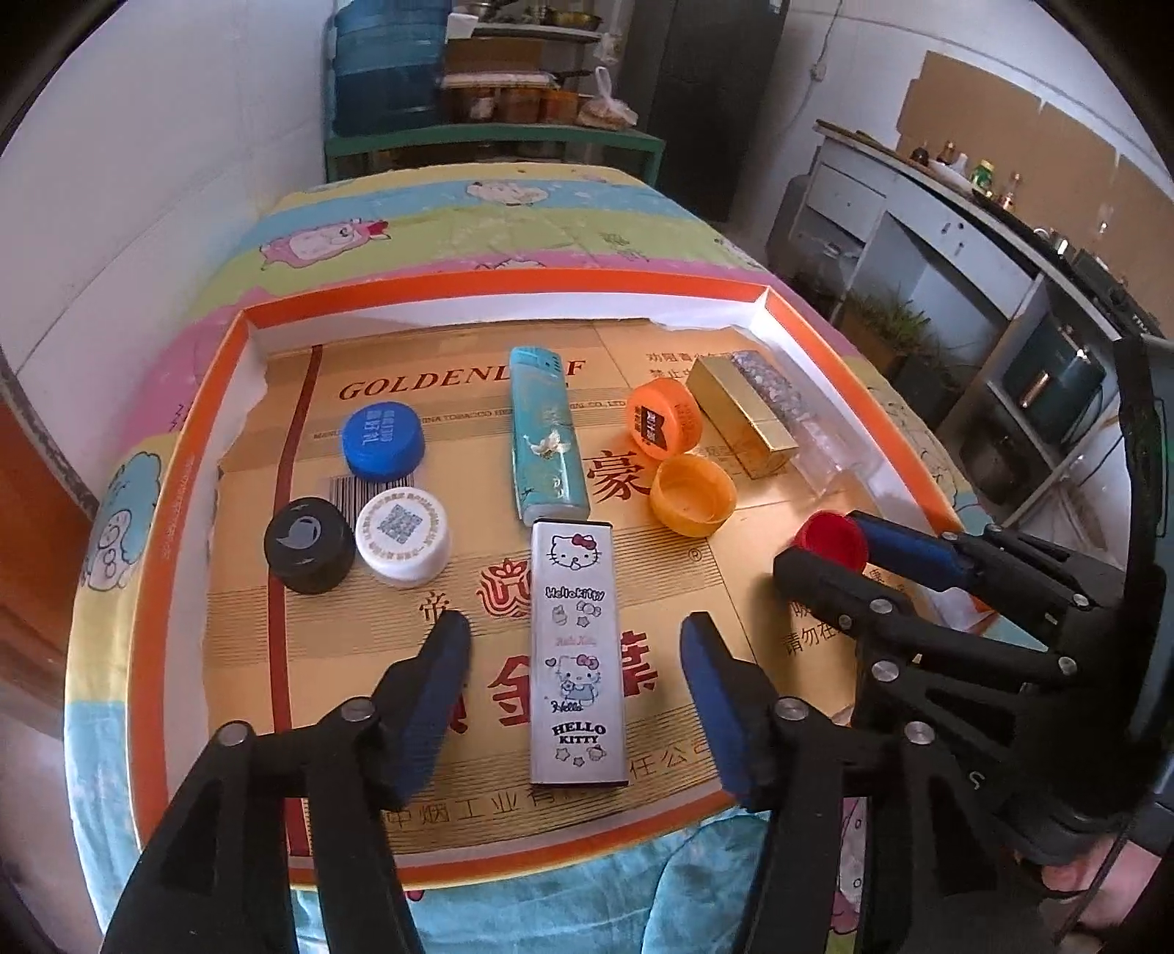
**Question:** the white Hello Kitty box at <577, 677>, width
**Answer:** approximately 2.4 centimetres

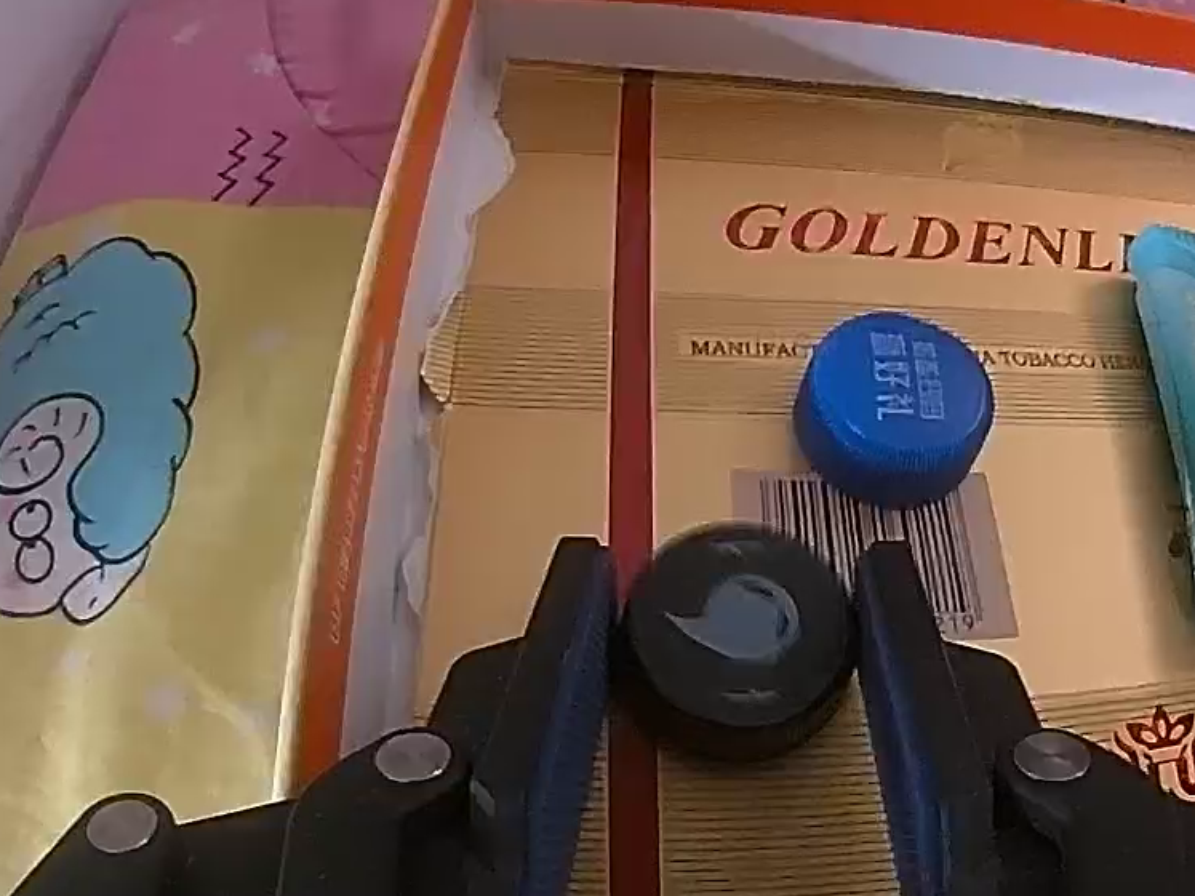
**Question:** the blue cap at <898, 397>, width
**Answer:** approximately 2.9 centimetres

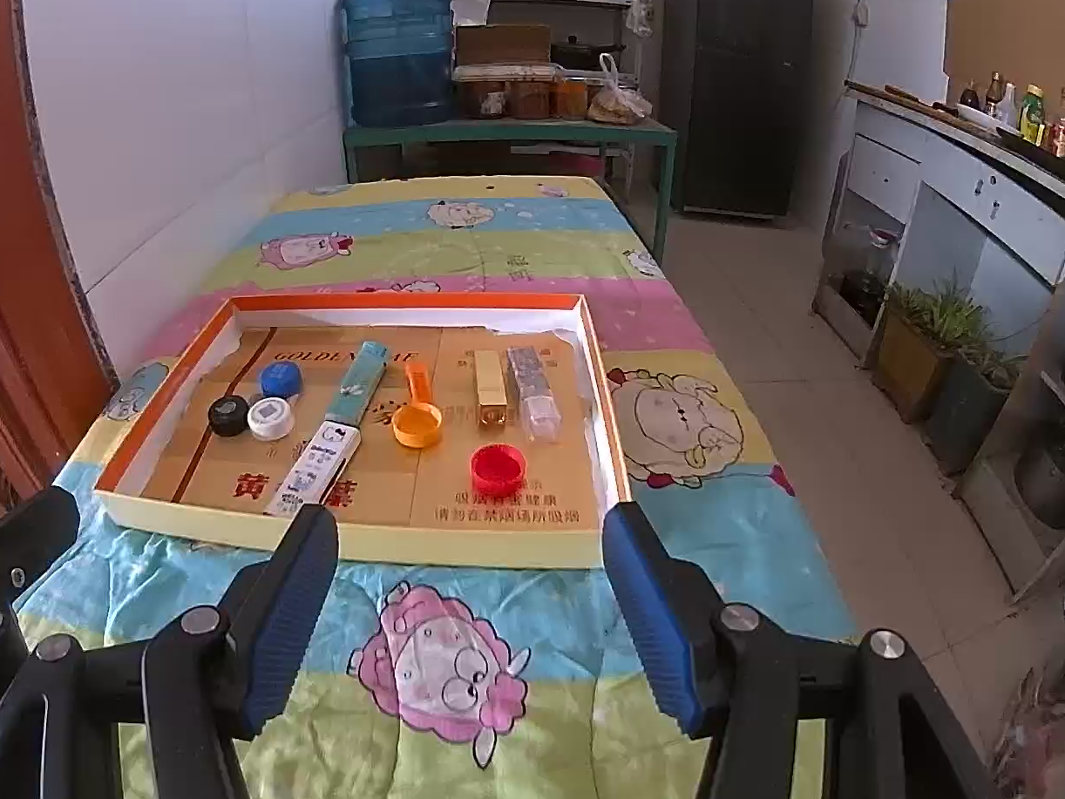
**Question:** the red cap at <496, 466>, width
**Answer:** approximately 3.1 centimetres

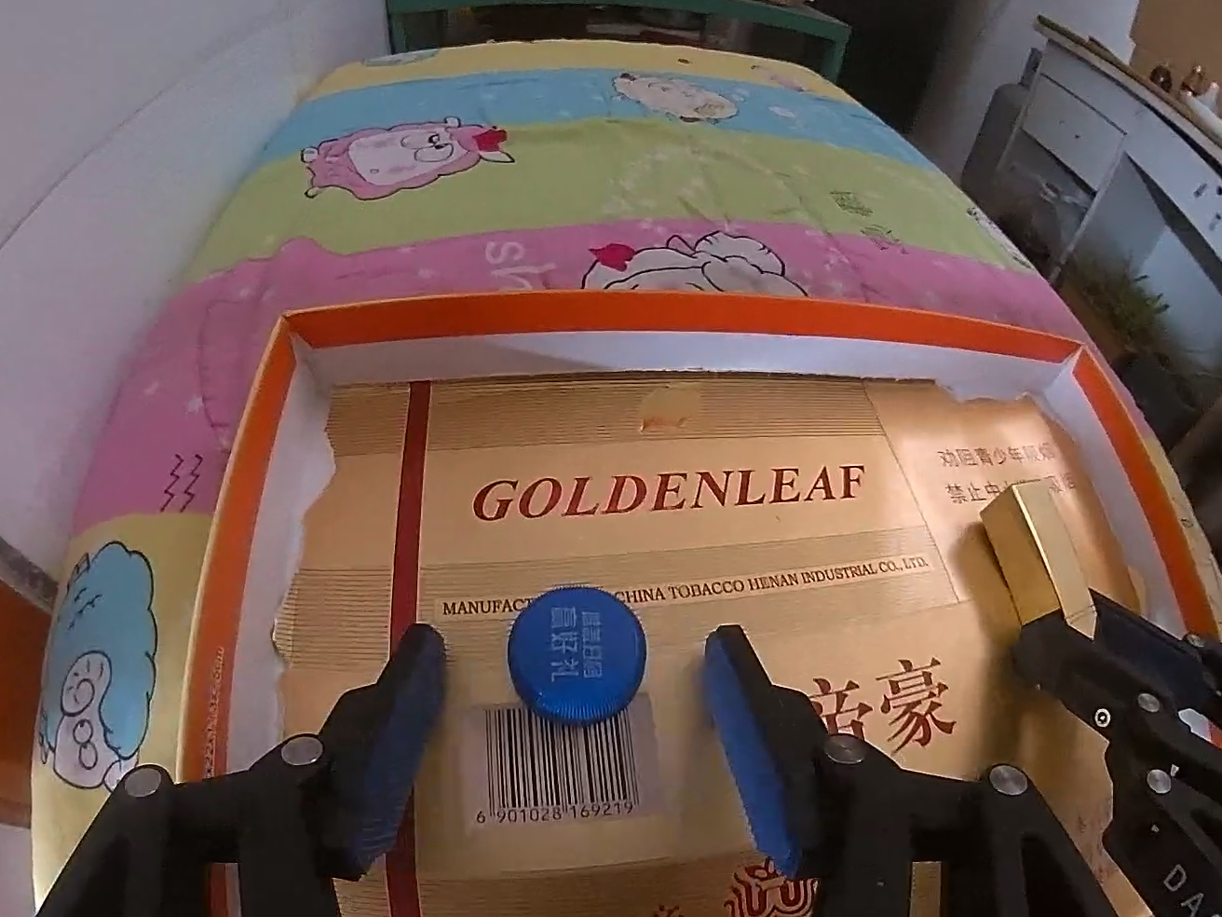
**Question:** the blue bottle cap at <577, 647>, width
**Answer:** approximately 2.8 centimetres

